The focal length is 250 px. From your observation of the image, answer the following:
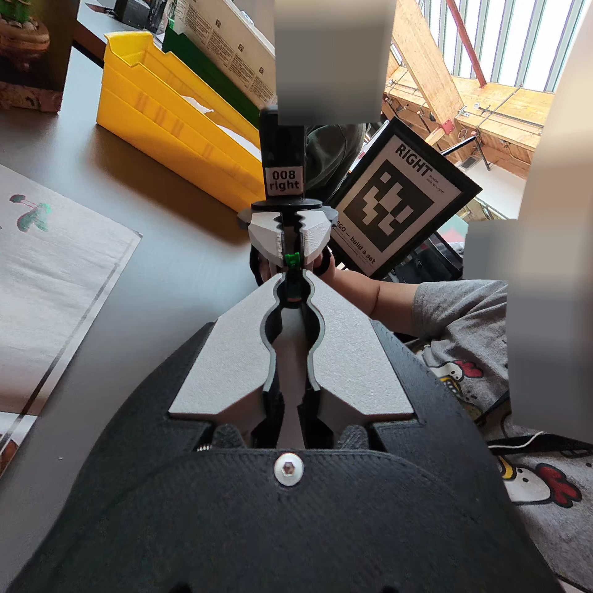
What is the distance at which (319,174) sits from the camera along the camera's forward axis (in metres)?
0.88

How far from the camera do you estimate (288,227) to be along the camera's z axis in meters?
0.24

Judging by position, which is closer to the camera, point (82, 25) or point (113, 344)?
point (113, 344)

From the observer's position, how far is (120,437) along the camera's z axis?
0.196 feet

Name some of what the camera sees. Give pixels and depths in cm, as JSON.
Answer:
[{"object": "dark table", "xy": [179, 244], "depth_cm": 31.0}, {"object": "open instruction booklet", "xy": [48, 272], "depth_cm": 18.9}, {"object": "bright green clip", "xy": [292, 259], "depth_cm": 14.5}, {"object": "yellow bin", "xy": [179, 128], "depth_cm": 35.6}]

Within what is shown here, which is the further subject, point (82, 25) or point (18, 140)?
point (82, 25)

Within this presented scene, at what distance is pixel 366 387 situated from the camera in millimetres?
71

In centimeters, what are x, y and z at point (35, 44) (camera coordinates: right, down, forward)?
(-25.2, -24.5, 24.1)

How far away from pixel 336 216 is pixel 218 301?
0.549 feet

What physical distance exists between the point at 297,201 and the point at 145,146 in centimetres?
28.0

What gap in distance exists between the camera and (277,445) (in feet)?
0.76

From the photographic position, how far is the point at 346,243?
25.80 inches

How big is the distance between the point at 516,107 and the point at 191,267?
7472 mm

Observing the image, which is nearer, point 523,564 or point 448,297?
point 523,564

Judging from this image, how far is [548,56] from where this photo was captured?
4556mm

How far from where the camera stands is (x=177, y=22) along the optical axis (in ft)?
1.77

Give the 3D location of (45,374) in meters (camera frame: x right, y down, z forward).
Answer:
(-0.151, 0.047, 0.150)

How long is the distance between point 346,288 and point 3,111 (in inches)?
17.66
